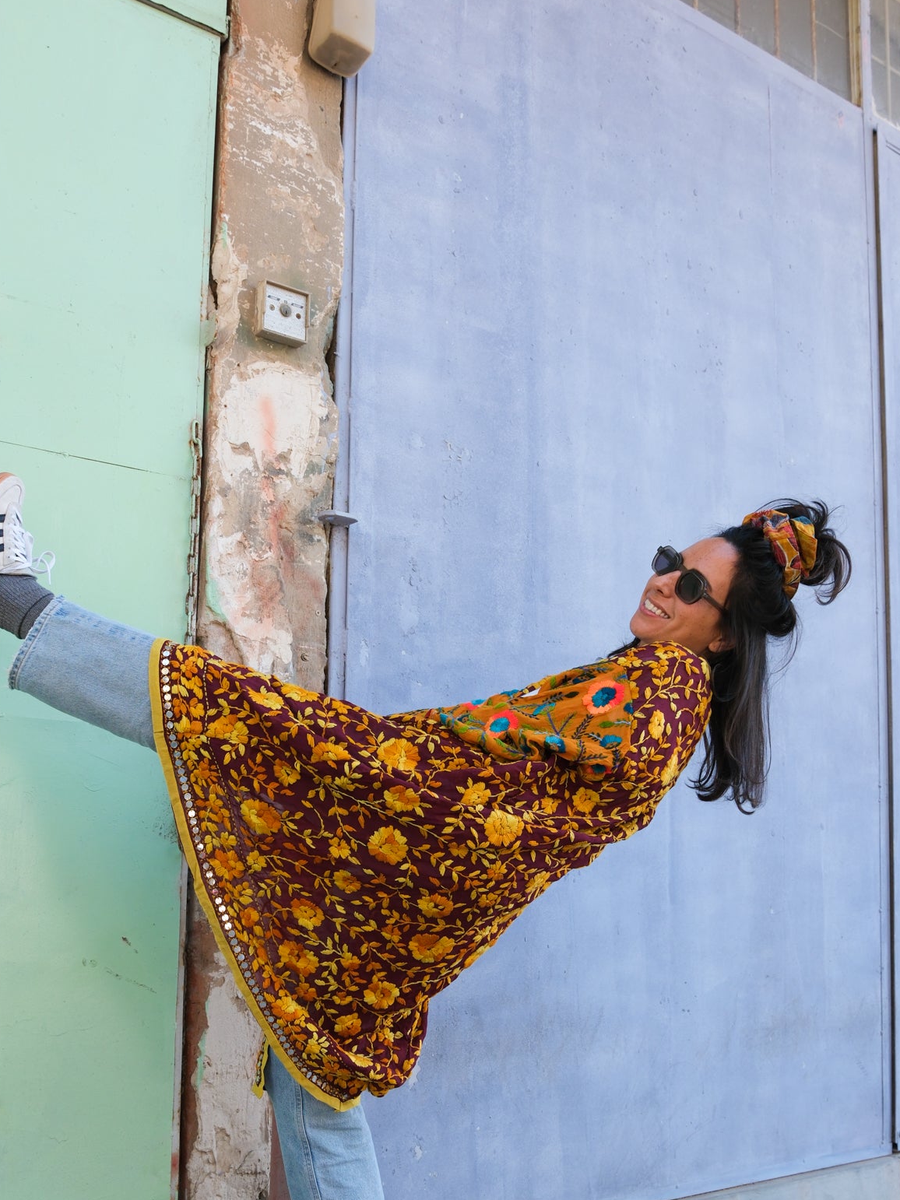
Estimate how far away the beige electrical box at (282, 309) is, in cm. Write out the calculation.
Edges: (282, 285), (282, 343)
Physical size ≈ 13.3 cm
Size in pixels = 343 − 285 = 58 px
Focal length ≈ 1160 px
Distance from the camera = focal length × physical size / size in pixels = 1160 × 13.3 / 58 = 266.0 cm
